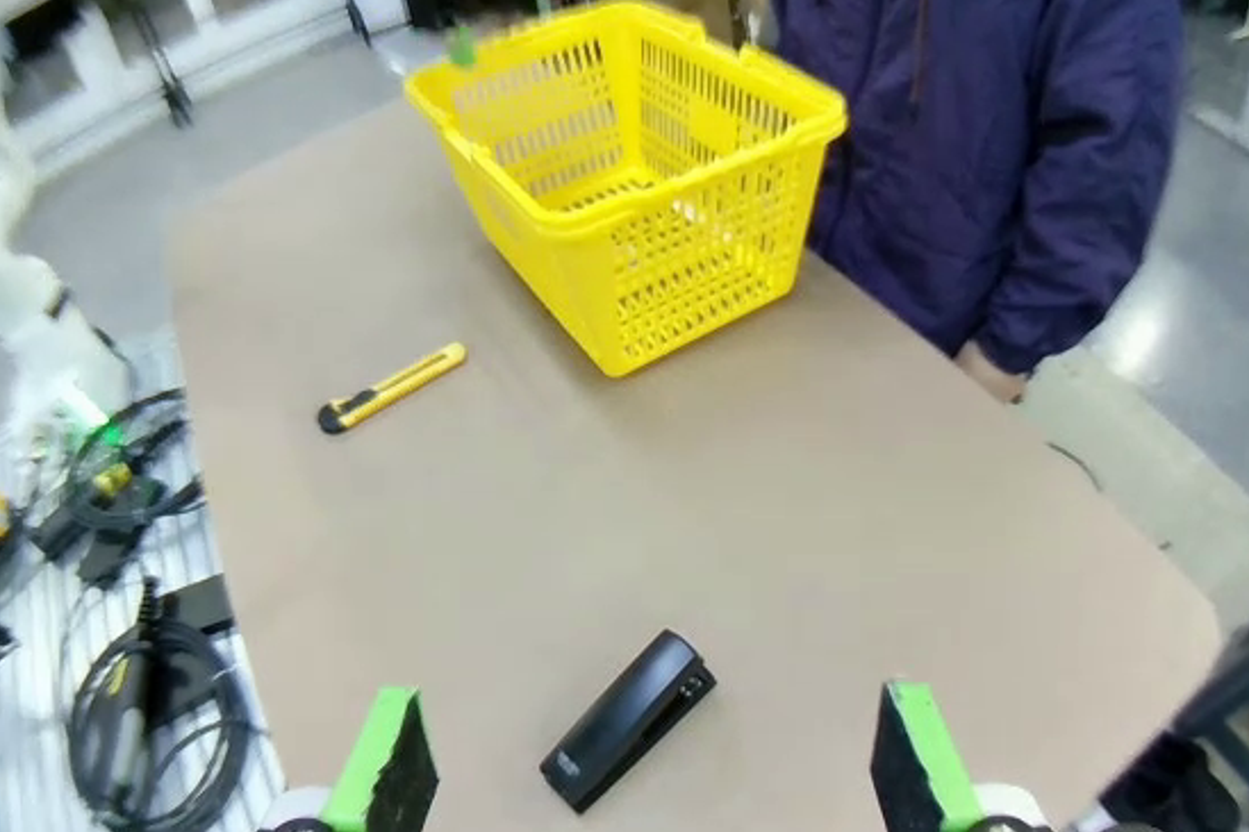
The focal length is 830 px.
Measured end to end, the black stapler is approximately 113 mm.
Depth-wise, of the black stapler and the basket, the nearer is the black stapler.
